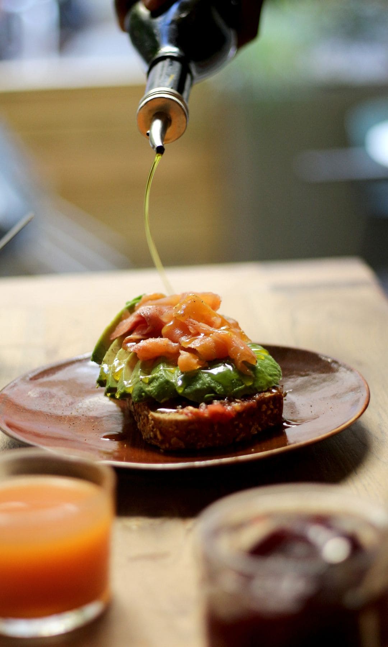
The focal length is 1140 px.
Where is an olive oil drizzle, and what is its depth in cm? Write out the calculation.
Position in the image: (148, 229)
Edge pixels: (156, 154), (167, 294)
Span in the image = √((167 - 156)² + (294 - 154)²) = 140 px
Real span ≈ 9.4 cm
Depth = focal length × real span / span in the image = 1140 × 9.4 / 140 = 76.5 cm
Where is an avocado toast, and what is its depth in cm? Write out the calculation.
Position in the image: (187, 372)
Edge pixels: (106, 329), (281, 422)
Span in the image = √((281 - 106)² + (422 - 329)²) = 198 px
Real span ≈ 11.1 cm
Depth = focal length × real span / span in the image = 1140 × 11.1 / 198 = 63.9 cm
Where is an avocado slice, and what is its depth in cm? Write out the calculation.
Position in the image: (110, 329)
Edge pixels: (92, 361), (140, 294)
Span in the image = √((140 - 92)² + (361 - 294)²) = 82 px
Real span ≈ 5.1 cm
Depth = focal length × real span / span in the image = 1140 × 5.1 / 82 = 70.9 cm
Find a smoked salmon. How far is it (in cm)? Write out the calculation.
Position in the image: (185, 331)
Edge pixels: (120, 321), (252, 350)
Span in the image = √((252 - 120)² + (350 - 321)²) = 135 px
Real span ≈ 7.9 cm
Depth = focal length × real span / span in the image = 1140 × 7.9 / 135 = 66.7 cm
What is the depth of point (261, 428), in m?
0.635
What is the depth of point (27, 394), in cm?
69.8
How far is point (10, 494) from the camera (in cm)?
51.0
